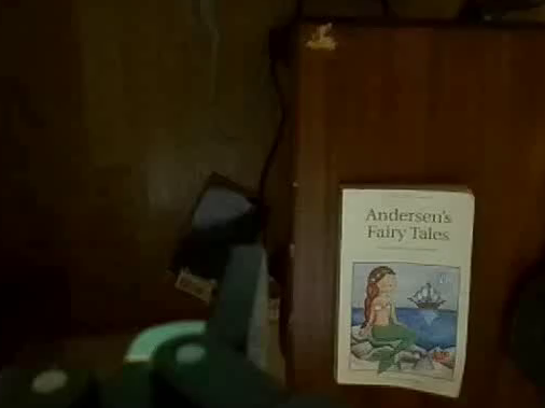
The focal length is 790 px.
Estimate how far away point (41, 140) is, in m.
1.236
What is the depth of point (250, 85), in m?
1.260
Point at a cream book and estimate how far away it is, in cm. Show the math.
Location: (403, 223)
Edges: (400, 387), (408, 189)
Size in the image = √((408 - 400)² + (387 - 189)²) = 198 px
Physical size ≈ 20.0 cm
Distance from the camera = focal length × physical size / size in the image = 790 × 20.0 / 198 = 79.8 cm
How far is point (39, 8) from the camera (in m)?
1.199
